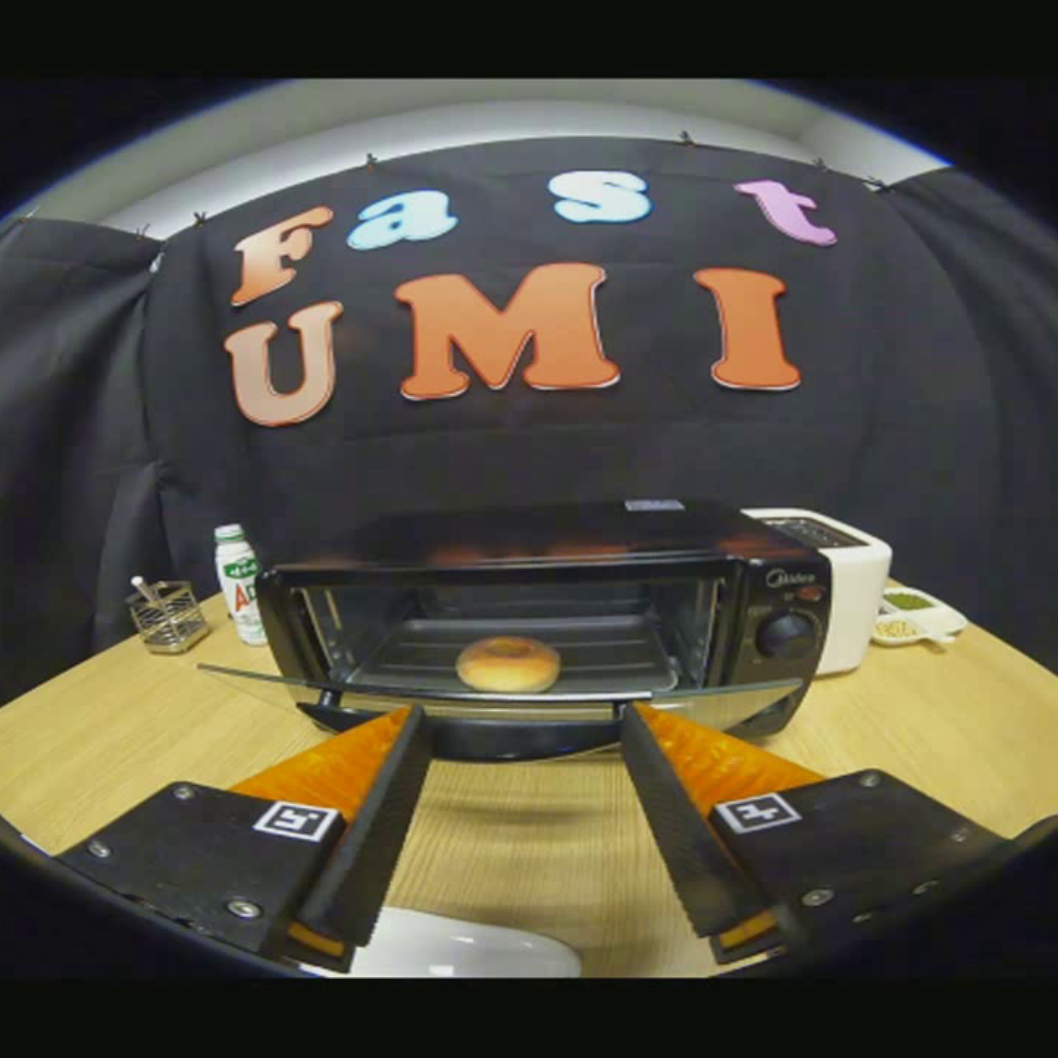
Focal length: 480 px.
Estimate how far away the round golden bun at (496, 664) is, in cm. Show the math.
Real span ≈ 7.7 cm
Edge pixels: (456, 664), (560, 664)
Apparent span = 560 − 456 = 104 px
Depth = focal length × real span / apparent span = 480 × 7.7 / 104 = 35.5 cm
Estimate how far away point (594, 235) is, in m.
0.66
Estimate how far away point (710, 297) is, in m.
0.67
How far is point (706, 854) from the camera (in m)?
0.07
